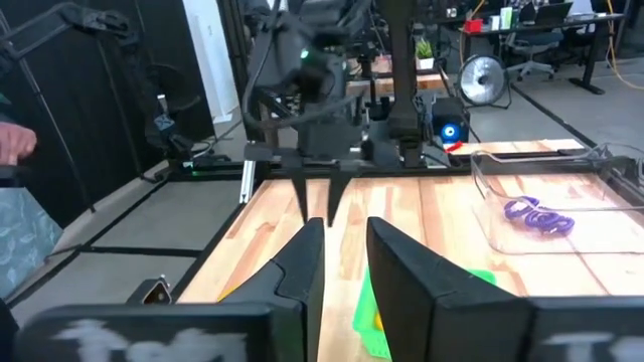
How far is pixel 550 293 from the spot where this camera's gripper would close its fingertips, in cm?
44.6

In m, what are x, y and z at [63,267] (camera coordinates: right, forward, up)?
(-1.603, 2.022, -0.560)

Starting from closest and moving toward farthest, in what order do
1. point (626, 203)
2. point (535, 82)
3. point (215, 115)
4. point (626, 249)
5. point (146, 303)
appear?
point (146, 303), point (626, 249), point (626, 203), point (215, 115), point (535, 82)

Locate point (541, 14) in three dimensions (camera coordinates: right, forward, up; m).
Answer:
(2.436, 3.559, 1.805)

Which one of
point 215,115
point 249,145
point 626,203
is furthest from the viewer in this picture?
point 215,115

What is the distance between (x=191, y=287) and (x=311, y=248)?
50.3cm

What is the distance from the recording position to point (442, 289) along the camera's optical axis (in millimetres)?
62

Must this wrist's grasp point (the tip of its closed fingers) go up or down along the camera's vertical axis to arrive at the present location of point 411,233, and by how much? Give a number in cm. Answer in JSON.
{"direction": "down", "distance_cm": 7.7}

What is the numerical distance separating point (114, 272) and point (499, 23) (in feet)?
14.01

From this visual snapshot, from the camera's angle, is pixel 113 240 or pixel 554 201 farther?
pixel 113 240

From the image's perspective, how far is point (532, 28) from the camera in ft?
11.80

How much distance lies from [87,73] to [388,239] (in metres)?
3.15

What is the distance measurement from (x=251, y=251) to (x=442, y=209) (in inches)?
14.28

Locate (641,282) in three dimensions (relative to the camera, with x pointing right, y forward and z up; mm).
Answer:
(415, 420, -134)

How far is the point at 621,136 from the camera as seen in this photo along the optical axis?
8.801ft

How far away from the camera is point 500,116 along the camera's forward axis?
347.0 cm

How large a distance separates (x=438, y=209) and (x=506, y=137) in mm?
2789

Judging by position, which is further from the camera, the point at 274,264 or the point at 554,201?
the point at 554,201

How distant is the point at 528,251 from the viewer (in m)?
0.49

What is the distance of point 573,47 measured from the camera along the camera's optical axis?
4344 mm

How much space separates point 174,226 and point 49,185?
91.5cm

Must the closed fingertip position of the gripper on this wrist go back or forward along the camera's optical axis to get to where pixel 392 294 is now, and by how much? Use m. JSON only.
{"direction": "back", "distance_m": 0.028}

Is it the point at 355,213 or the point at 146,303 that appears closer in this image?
the point at 146,303

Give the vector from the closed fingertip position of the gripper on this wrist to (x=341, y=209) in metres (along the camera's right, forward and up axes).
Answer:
(0.032, 0.553, -0.044)

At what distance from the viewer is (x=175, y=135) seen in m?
0.82

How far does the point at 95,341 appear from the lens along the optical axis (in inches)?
1.37

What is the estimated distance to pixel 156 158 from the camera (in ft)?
10.51
